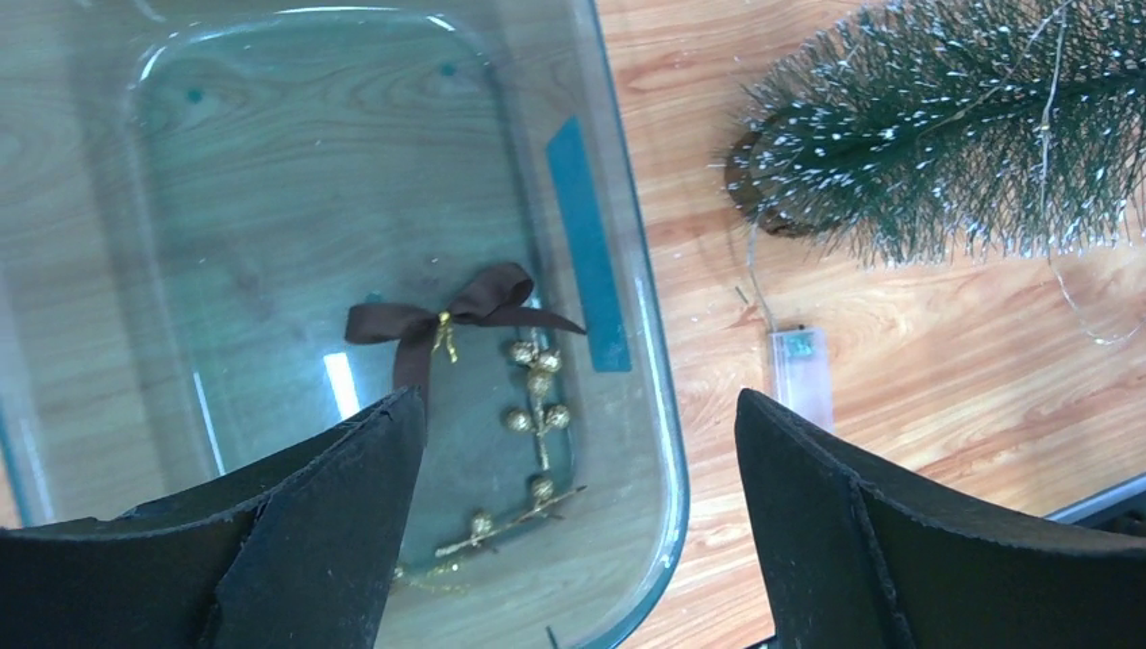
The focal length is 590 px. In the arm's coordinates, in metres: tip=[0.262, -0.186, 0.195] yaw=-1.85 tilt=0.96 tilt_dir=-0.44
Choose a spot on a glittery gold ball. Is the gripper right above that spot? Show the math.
Glittery gold ball: pixel (558, 415)
Going straight down, the gripper lands at: (502, 377)
Gap right in the picture ~ 0.031 m
Gap up in the picture ~ -0.021 m
Picture right, in the arm's axes = (cos(yaw), sin(yaw)) = (cos(-1.85), sin(-1.85)) = (-0.276, -0.961)
Picture up, in the arm's axes = (-sin(yaw), cos(yaw)) = (0.961, -0.276)
Move = gap right * picture right + gap up * picture up = 0.031 * (-0.276, -0.961) + (-0.021) * (0.961, -0.276) = (-0.029, -0.024) m
New position = tip + move = (0.262, -0.186) + (-0.029, -0.024) = (0.233, -0.210) m
Length of the move = sqrt((-0.029)**2 + (-0.024)**2) = 0.038 m
Lined up (within 0.02 m)? 0.038 >= 0.02, so no
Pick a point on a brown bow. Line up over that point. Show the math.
Brown bow: pixel (487, 303)
Going straight down, the gripper lands at: (502, 377)
Gap right in the picture ~ -0.010 m
Gap up in the picture ~ 0.040 m
Picture right, in the arm's axes = (cos(yaw), sin(yaw)) = (cos(-1.85), sin(-1.85)) = (-0.276, -0.961)
Picture up, in the arm's axes = (-sin(yaw), cos(yaw)) = (0.961, -0.276)
Move = gap right * picture right + gap up * picture up = -0.010 * (-0.276, -0.961) + 0.040 * (0.961, -0.276) = (0.041, -0.001) m
New position = tip + move = (0.262, -0.186) + (0.041, -0.001) = (0.303, -0.187) m
Length of the move = sqrt(0.041**2 + (-0.001)**2) = 0.041 m
Lined up to begin with (within 0.02 m)? 0.041 >= 0.02, so no
